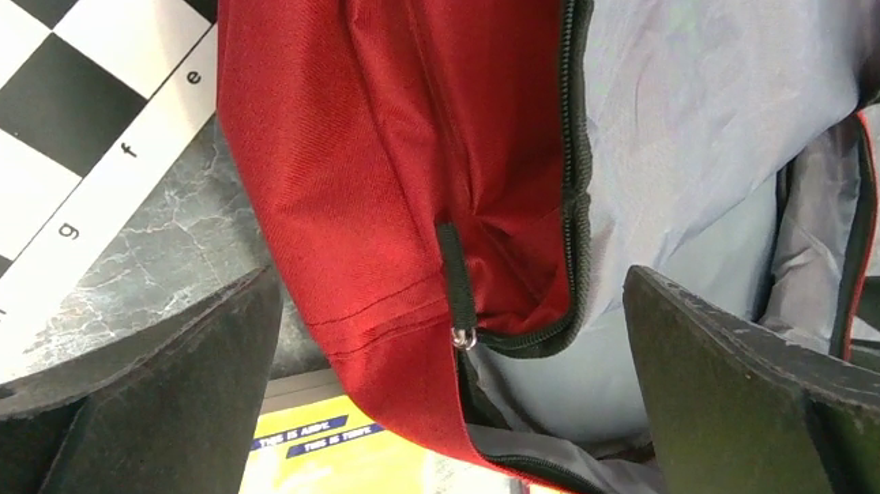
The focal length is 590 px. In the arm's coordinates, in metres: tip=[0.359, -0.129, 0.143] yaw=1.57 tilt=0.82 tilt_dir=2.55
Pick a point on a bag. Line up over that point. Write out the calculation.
Bag: pixel (605, 74)
Where the gripper would land: (340, 213)
Offset right in the picture ≈ 0.078 m
Offset up in the picture ≈ 0.049 m
Picture right, in the arm's axes = (cos(yaw), sin(yaw)) = (cos(1.57), sin(1.57)) = (0.001, 1.000)
Picture up, in the arm's axes = (-sin(yaw), cos(yaw)) = (-1.000, 0.001)
Move = offset right × picture right + offset up × picture up = 0.078 × (0.001, 1.000) + 0.049 × (-1.000, 0.001) = (-0.049, 0.078) m
Goal = tip + move = (0.359, -0.129) + (-0.049, 0.078) = (0.310, -0.051) m
Distance to move = √((-0.049)² + 0.078²) = 0.092 m
Lined up before moving (within 0.02 m)? 0.092 ≥ 0.02, so no
